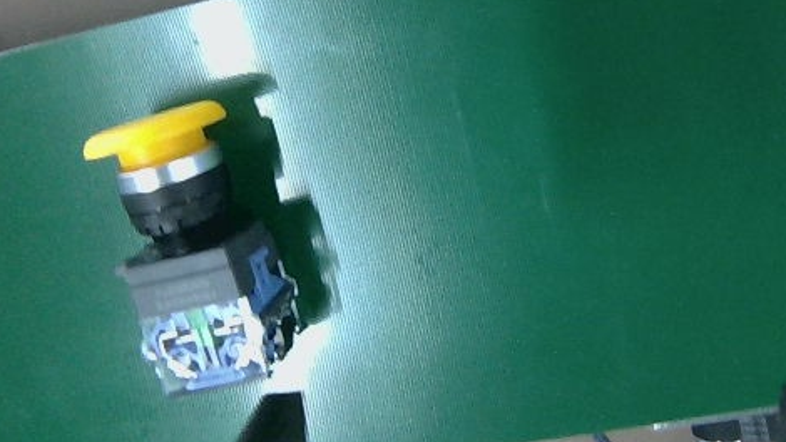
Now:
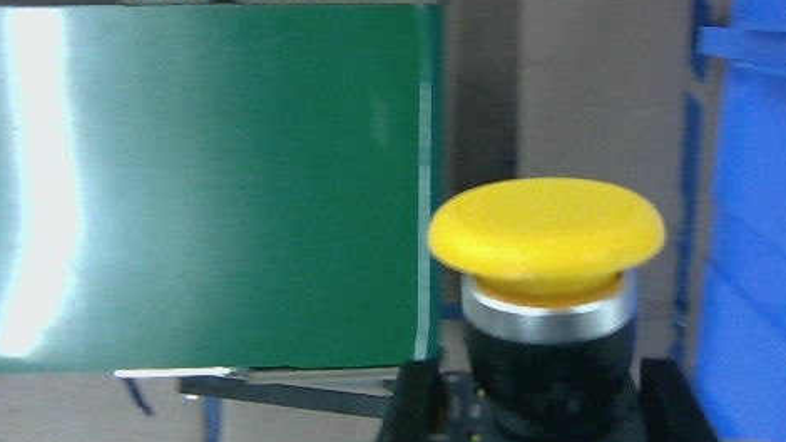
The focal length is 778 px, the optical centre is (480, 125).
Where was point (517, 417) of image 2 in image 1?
on the gripper
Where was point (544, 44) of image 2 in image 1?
out of view
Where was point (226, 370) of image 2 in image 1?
out of view
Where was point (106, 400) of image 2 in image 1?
out of view
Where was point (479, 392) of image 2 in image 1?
on the gripper
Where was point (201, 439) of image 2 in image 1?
out of view
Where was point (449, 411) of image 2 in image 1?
moved
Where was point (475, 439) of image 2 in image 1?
on the gripper
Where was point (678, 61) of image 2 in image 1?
out of view
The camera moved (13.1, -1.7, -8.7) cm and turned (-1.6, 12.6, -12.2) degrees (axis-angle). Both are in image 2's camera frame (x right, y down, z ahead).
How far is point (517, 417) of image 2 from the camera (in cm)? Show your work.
Match in image 1: it moves with the camera, so can't triangulate
Estimated depth ≈ 12.9 cm
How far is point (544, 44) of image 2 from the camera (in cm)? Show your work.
Match in image 1: out of view, so can't triangulate
Estimated depth ≈ 37.8 cm
